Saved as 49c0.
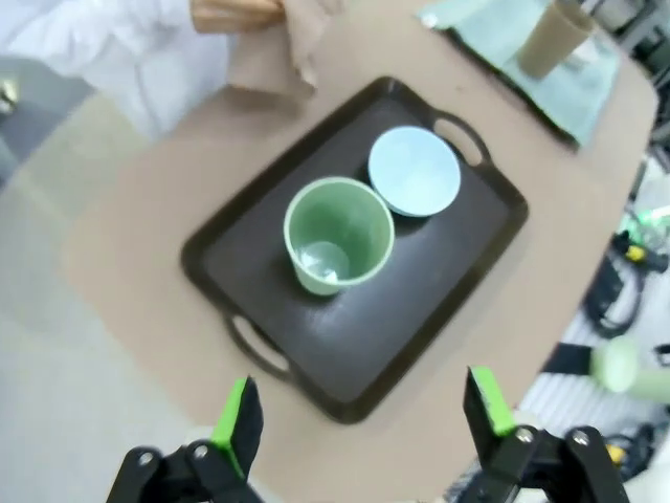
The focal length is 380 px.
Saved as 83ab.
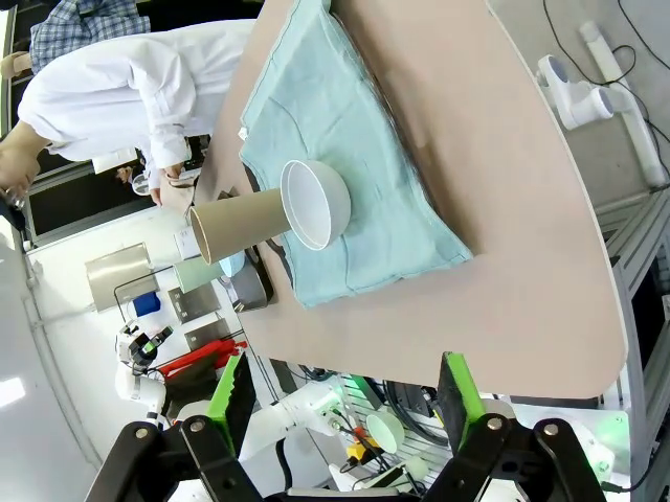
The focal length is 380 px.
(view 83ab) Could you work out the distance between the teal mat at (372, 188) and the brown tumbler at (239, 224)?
0.198 m
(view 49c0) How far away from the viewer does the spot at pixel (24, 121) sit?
1.173 m
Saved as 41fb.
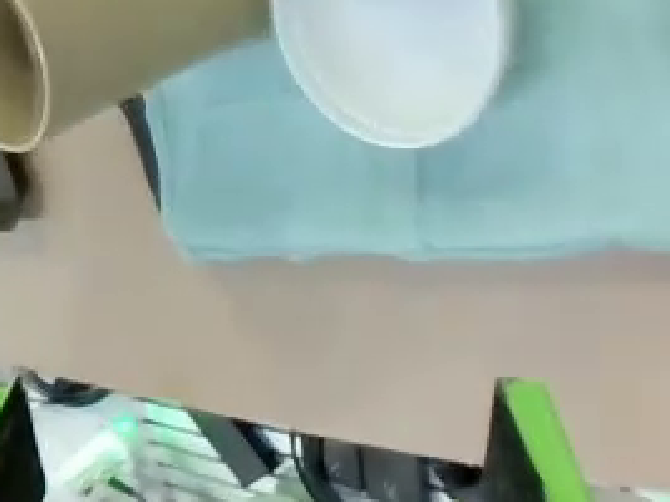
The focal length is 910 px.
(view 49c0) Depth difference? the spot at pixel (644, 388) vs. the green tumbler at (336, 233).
0.150 m
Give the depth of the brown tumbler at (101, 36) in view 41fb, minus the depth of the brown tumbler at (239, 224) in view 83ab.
-0.135 m
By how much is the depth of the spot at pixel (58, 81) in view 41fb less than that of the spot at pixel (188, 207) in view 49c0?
0.090 m
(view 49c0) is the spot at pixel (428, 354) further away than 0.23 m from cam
yep
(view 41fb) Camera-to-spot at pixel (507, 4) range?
0.352 m
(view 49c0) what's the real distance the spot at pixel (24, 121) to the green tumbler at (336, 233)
1.645 m
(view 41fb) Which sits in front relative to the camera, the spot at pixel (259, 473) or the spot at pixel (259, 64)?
the spot at pixel (259, 64)
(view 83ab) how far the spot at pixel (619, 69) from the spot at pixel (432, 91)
0.870 m
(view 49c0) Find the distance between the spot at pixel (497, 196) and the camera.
0.503 m
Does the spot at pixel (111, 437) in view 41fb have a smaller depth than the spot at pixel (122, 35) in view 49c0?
nope
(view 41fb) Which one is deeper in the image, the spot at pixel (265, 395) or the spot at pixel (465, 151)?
the spot at pixel (265, 395)
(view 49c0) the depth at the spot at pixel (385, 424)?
0.423 m
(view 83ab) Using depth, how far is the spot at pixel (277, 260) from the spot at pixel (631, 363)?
0.643 m
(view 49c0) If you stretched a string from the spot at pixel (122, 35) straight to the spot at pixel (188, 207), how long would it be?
0.240 m
